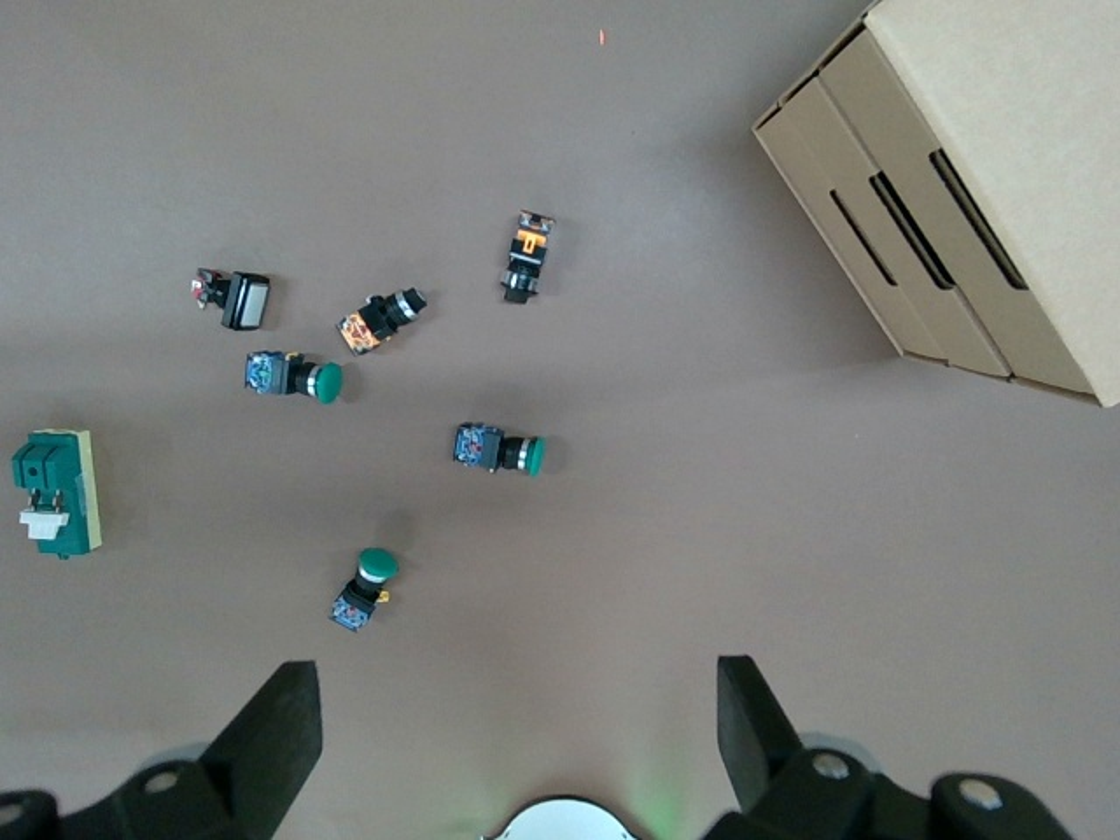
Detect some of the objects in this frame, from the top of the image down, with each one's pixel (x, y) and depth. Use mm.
- beige drawer cabinet: [959, 160], 334 mm
- green push button switch: [329, 377], 601 mm
- green push button switch: [536, 454], 607 mm
- teal electrical component: [55, 468], 610 mm
- green push button switch: [377, 566], 637 mm

